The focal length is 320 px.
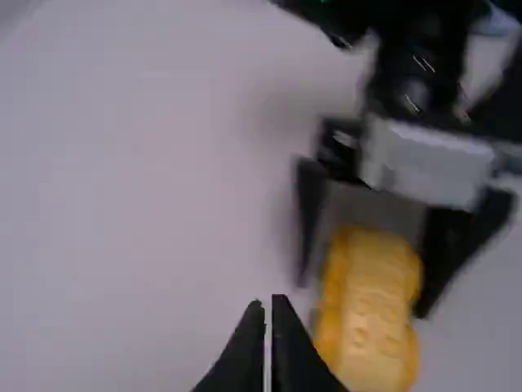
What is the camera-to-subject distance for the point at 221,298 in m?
0.22

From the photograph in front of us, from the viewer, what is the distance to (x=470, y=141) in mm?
114

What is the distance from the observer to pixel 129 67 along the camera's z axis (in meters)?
0.33

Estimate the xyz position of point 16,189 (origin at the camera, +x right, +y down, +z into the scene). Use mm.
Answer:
(-204, -7, 256)

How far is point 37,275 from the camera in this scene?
221 millimetres

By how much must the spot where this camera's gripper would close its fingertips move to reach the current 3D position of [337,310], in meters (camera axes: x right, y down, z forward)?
(0.040, 0.030, 0.088)

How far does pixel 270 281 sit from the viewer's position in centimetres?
22.2

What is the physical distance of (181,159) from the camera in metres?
0.27

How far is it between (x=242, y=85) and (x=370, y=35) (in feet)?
0.52

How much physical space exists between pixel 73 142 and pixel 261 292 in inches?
8.38

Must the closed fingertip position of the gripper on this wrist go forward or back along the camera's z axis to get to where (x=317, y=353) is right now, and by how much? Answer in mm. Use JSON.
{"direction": "back", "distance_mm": 30}

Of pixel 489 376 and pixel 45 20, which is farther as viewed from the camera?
pixel 45 20

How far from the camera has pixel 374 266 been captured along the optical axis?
18.8cm

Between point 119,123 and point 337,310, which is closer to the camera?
point 337,310

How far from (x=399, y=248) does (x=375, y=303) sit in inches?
1.57

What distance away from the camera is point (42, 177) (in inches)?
10.32

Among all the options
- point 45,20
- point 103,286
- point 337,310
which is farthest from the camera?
point 45,20

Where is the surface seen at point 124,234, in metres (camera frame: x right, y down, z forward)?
(-0.108, 0.027, 0.237)

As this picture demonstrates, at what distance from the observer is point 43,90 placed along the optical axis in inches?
12.35

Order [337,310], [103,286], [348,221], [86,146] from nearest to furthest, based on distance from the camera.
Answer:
[337,310] < [103,286] < [348,221] < [86,146]

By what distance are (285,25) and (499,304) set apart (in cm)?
34.7

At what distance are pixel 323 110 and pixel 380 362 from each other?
0.22 m

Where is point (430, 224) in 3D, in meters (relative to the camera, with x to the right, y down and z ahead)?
(0.113, 0.018, 0.219)

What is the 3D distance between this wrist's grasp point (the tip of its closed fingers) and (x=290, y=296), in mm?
127

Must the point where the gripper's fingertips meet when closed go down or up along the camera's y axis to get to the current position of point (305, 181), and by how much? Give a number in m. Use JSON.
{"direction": "up", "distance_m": 0.045}

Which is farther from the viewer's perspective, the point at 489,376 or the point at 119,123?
the point at 119,123

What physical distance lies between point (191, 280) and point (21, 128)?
8.74 inches
